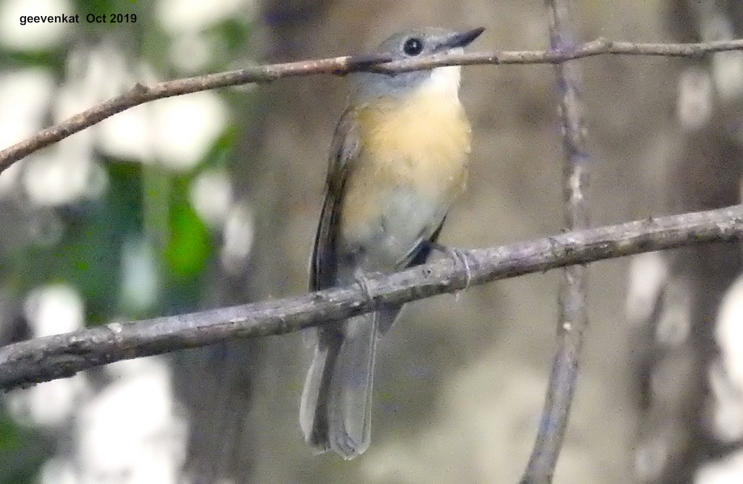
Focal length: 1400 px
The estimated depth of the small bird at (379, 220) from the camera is 46 centimetres.
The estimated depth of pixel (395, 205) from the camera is 45 centimetres.
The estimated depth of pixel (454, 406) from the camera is 45 centimetres.
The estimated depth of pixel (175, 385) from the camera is 50 centimetres.
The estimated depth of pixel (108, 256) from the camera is 50 centimetres.
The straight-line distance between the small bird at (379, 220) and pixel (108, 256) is 11 centimetres.
